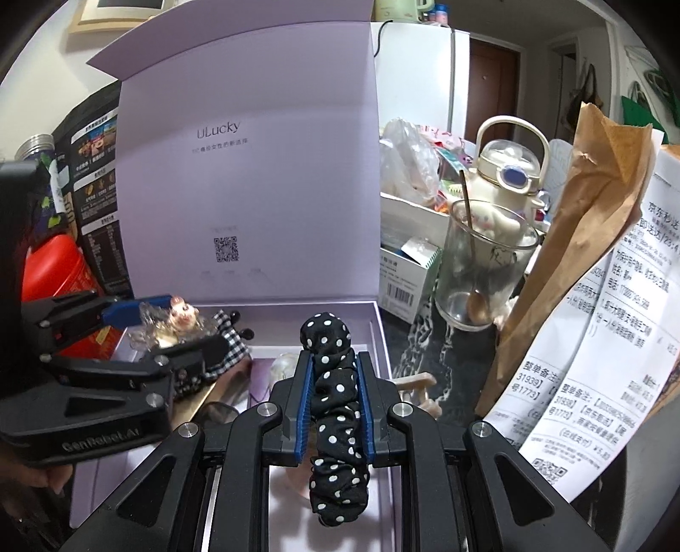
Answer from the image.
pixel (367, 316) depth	0.20 m
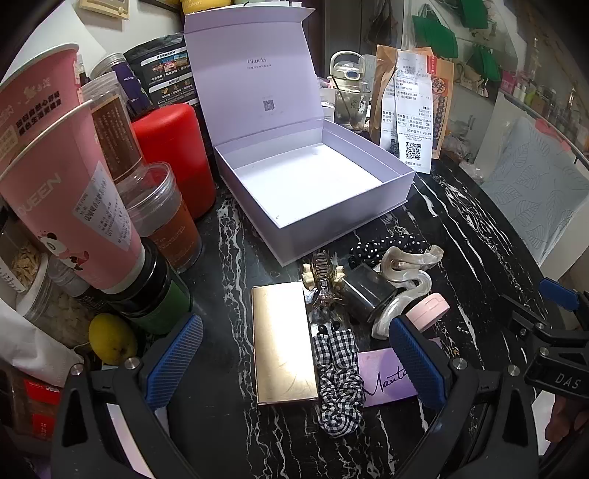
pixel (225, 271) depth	0.25 m
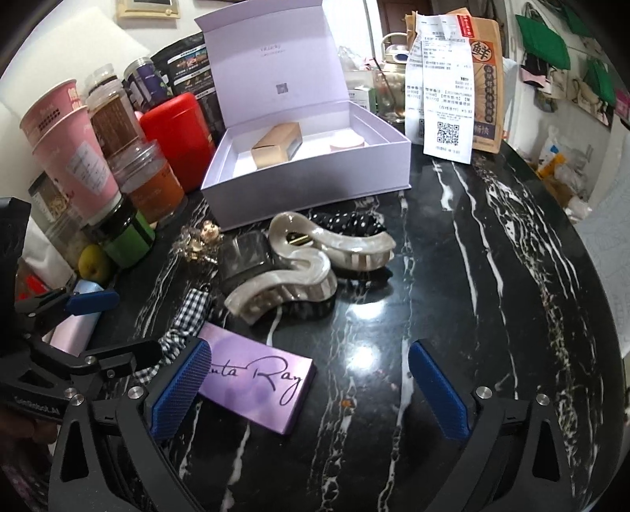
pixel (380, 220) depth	0.22 m
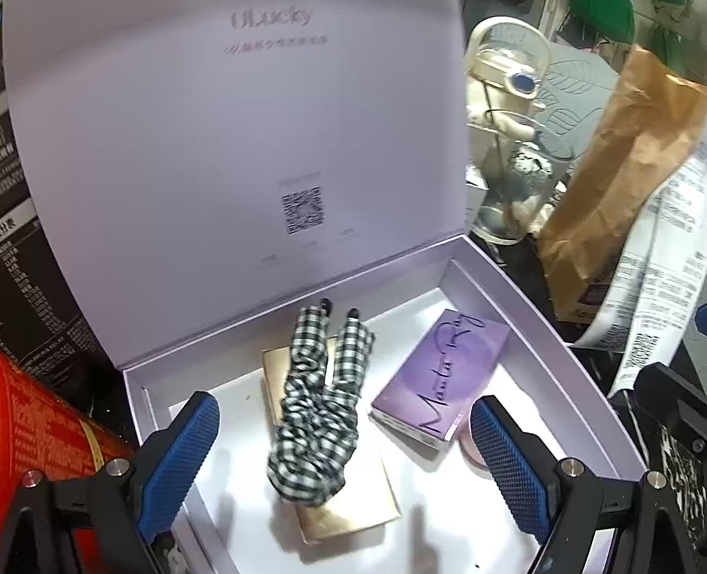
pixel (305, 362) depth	0.14 m
